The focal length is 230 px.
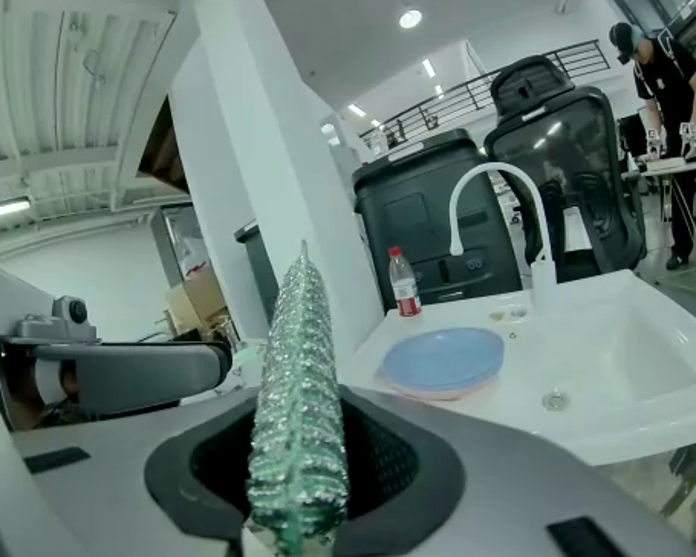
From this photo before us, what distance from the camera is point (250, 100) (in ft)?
1.85

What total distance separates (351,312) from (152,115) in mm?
2298

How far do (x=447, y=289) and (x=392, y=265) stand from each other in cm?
36.9

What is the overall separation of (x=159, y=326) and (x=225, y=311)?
75.7 centimetres

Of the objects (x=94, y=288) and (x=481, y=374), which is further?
(x=94, y=288)

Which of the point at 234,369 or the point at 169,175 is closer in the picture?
the point at 234,369

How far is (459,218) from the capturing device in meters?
0.82

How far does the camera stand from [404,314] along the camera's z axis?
650 millimetres

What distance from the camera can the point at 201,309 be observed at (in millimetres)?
1286

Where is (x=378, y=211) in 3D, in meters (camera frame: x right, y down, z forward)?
(0.128, -0.269, 0.930)

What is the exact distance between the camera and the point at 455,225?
51.9 centimetres

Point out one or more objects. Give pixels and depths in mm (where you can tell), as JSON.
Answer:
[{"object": "curved faucet", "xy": [543, 280]}, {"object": "blue plate", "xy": [444, 358], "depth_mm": 499}, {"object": "red-capped bottle", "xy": [400, 280], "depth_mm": 632}, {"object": "scrubber", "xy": [299, 398]}]

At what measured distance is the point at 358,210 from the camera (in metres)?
1.06

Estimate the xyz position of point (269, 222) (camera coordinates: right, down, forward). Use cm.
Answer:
(-23.7, -17.3, 67.0)

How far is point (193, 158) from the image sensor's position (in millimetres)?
1195

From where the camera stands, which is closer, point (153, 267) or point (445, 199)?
point (445, 199)

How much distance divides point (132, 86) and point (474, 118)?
18.789ft

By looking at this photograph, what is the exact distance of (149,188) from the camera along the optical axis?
94.26 inches
